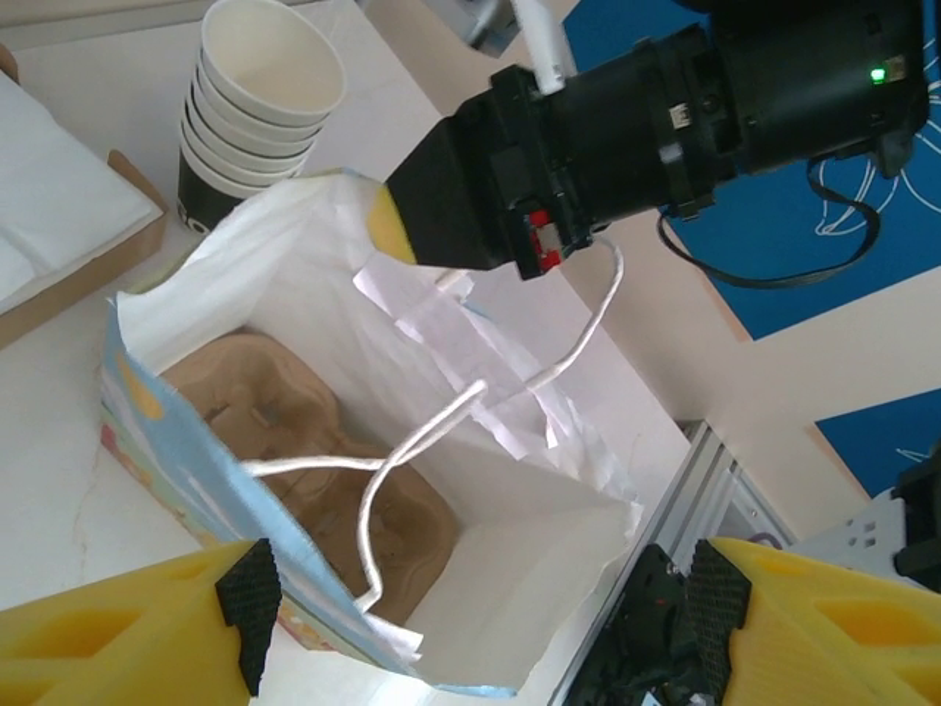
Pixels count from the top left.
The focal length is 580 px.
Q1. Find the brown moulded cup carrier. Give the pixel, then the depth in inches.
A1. (288,427), 16.7 inches

